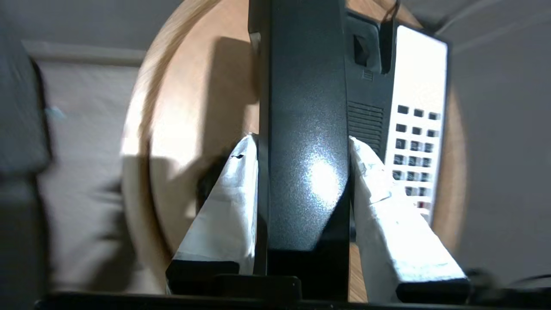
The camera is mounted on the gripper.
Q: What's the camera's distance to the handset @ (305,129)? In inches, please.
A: About 3.8 inches.
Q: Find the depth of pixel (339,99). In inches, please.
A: About 3.9 inches.
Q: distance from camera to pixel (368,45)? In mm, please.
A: About 238 millimetres.
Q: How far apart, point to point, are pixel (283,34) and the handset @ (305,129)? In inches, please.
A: About 1.4 inches.
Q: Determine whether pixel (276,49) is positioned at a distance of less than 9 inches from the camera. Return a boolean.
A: True
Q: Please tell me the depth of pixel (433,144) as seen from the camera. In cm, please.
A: About 27.8 centimetres.
